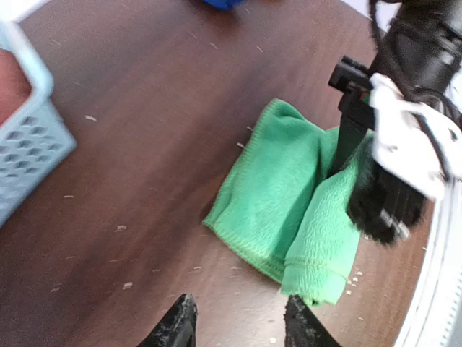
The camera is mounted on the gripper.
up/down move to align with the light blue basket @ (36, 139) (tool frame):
up 5.8 cm
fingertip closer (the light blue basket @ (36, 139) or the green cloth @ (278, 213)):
green cloth
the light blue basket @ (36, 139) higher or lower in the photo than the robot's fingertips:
higher
